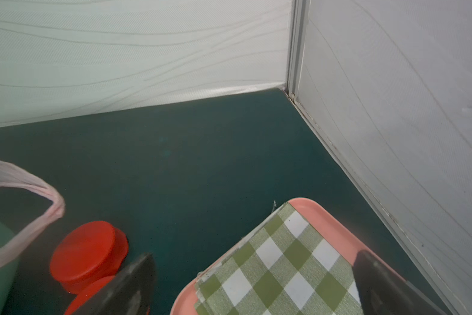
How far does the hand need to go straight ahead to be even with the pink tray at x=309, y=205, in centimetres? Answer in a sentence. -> For the fingertips to be even with the pink tray at x=309, y=205, the arm must advance 17.3 cm.
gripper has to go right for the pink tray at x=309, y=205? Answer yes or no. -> yes
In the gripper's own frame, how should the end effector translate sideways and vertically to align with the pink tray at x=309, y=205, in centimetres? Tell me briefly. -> Shift 8.3 cm right and 11.8 cm down.
